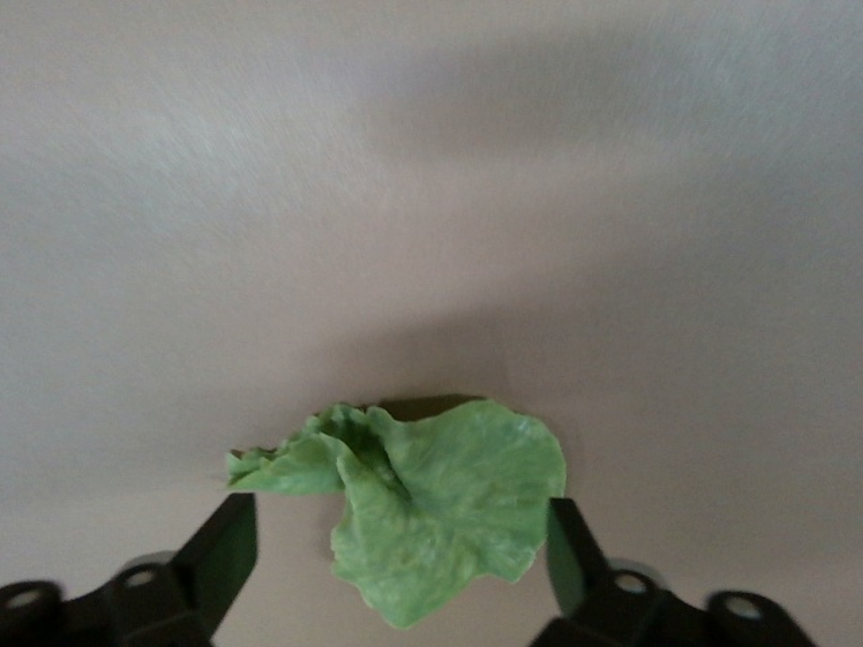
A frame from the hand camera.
Q: Is the wrinkled pale-green lettuce leaf at x=438, y=506 further left than the gripper is?
A: Nope
Q: would 10 cm of forward travel leave the gripper short of the wrinkled pale-green lettuce leaf at x=438, y=506
A: Nope
